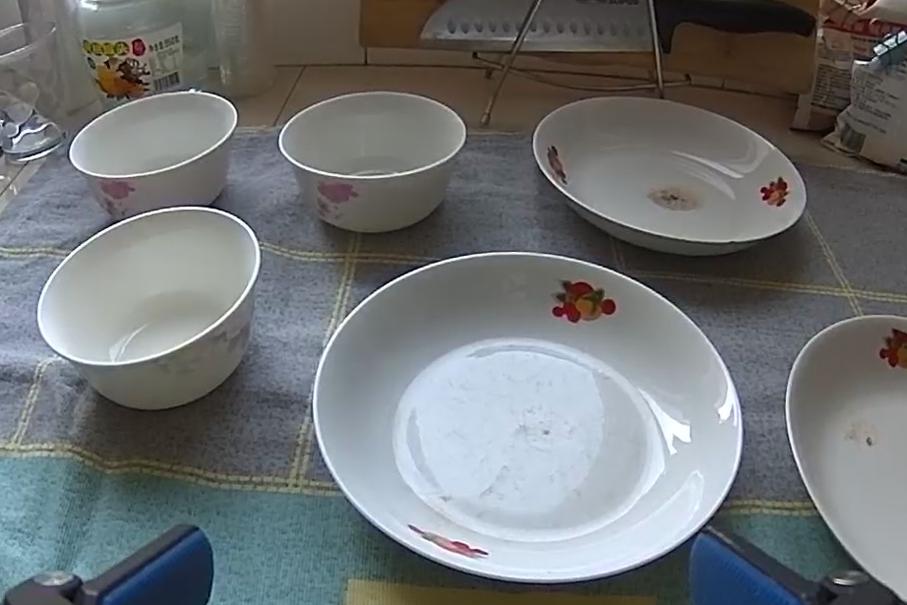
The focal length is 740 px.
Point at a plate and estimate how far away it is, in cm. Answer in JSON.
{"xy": [518, 414], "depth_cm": 32.8}
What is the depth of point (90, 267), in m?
0.336
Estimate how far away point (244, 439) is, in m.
0.319
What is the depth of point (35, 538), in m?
0.273
